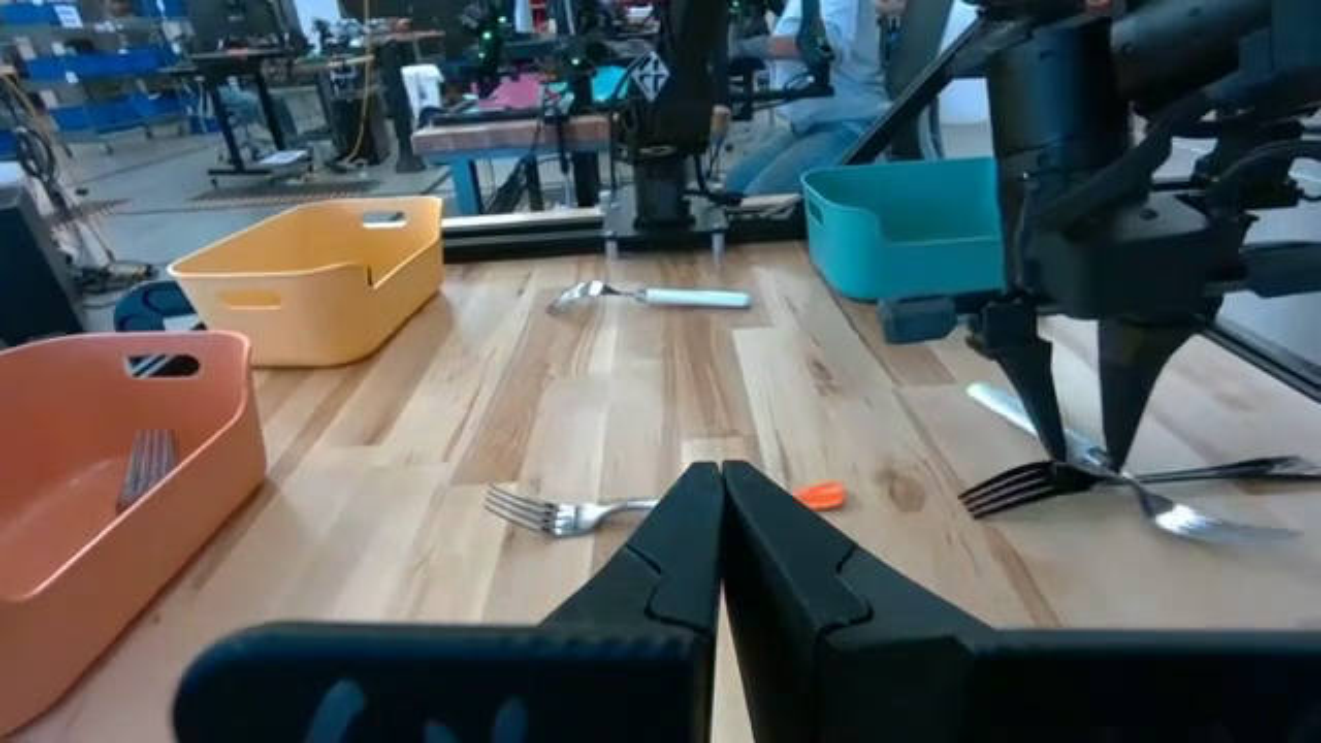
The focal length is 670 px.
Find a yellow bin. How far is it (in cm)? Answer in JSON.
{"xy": [314, 281], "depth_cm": 45.5}
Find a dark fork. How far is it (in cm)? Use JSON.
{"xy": [1039, 481], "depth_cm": 31.8}
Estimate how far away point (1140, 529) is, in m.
0.294
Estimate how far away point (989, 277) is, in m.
0.518
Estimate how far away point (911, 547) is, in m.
0.294
